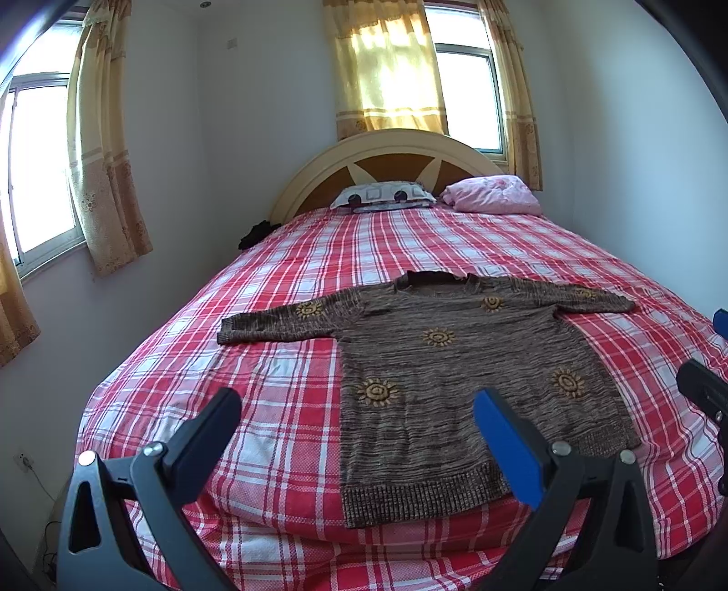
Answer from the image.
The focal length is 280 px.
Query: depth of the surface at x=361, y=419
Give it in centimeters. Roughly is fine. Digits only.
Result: 32
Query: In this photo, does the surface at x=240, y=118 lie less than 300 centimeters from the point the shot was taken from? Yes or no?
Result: Yes
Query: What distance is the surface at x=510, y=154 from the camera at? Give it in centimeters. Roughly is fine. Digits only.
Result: 159
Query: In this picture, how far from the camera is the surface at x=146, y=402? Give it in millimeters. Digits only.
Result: 362
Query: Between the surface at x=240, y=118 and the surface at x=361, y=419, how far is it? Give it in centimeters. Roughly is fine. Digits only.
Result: 230
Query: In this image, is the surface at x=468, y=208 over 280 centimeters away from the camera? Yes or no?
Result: No
